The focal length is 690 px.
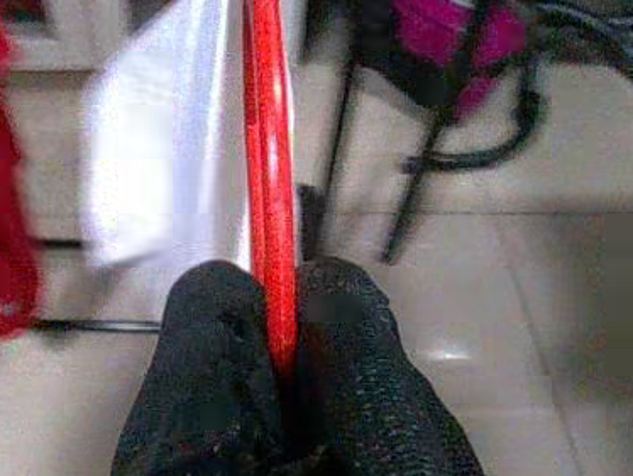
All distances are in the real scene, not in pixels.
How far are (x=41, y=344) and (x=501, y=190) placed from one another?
2.397 feet

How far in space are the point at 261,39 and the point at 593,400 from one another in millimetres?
939

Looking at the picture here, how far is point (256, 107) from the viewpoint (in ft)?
0.29

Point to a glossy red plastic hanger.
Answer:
(268, 139)

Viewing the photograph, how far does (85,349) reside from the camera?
0.86 meters

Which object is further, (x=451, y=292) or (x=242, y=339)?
(x=451, y=292)

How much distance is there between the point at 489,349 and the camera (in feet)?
3.09

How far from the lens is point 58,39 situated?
102.5cm

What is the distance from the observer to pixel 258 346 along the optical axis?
72 mm

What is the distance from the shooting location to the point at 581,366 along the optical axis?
94.6cm

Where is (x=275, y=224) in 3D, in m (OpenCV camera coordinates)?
(-0.005, -0.002, 0.083)

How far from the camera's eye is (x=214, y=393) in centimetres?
6.3

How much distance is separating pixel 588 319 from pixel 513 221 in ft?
0.59

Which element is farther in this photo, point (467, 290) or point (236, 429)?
point (467, 290)

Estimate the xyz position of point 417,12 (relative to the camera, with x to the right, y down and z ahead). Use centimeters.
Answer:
(15.7, -35.6, 109.0)

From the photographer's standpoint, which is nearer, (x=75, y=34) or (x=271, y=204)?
(x=271, y=204)

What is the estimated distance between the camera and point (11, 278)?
60.7 cm

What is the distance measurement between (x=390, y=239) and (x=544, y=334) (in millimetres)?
243
